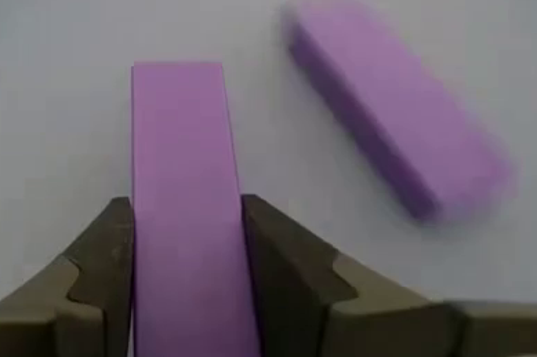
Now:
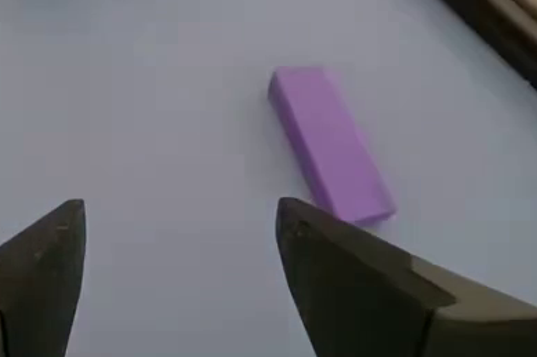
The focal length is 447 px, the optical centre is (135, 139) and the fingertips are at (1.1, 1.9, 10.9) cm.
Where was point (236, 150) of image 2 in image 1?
[255, 123]
